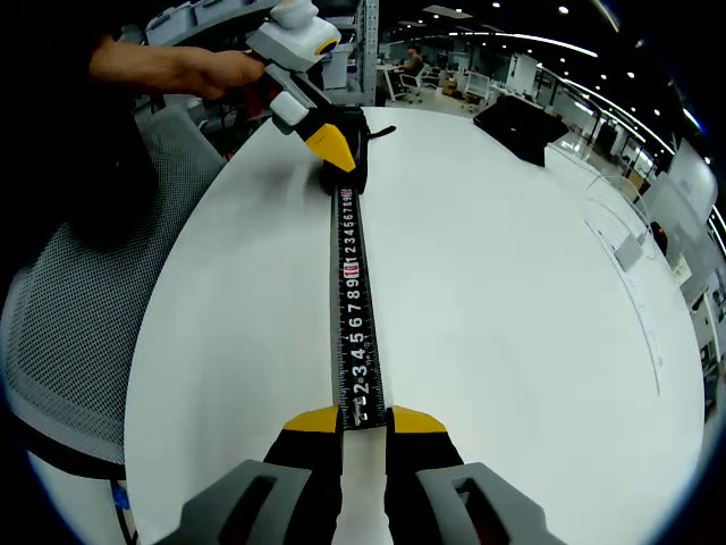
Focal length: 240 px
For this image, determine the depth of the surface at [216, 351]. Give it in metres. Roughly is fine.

0.14

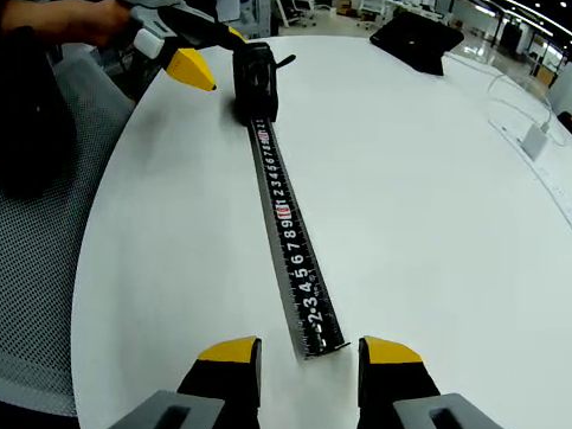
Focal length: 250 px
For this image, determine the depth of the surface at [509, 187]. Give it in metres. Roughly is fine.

0.22

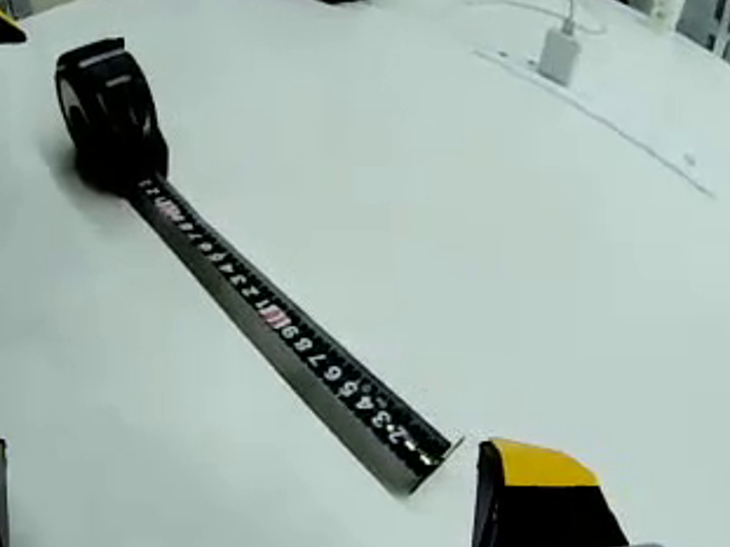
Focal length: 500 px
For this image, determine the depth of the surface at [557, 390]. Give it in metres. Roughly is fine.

0.24

